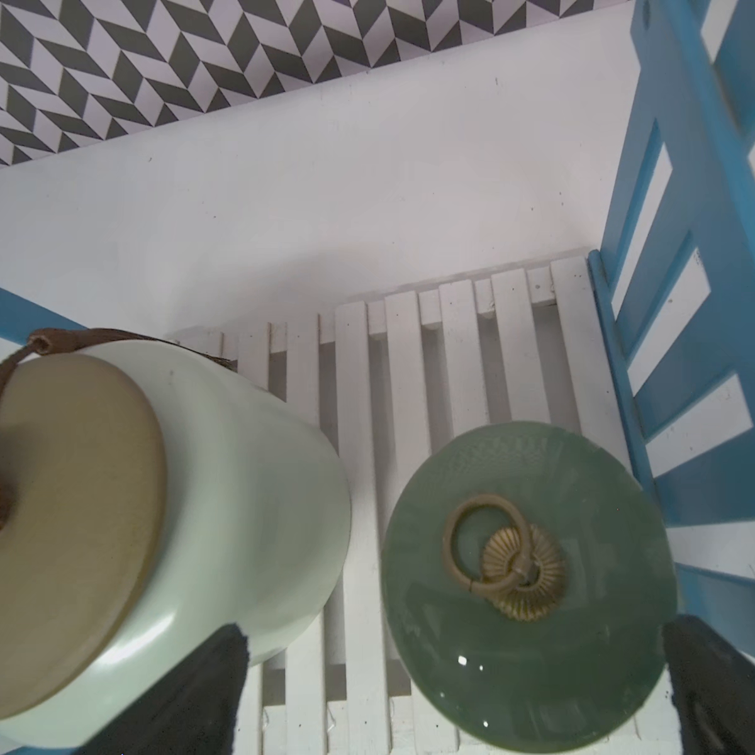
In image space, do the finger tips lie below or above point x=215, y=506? Below.
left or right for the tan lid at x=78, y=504 Left.
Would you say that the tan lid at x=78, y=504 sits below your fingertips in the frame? No.
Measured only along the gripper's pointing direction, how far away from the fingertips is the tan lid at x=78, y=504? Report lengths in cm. ~3.7 centimeters.
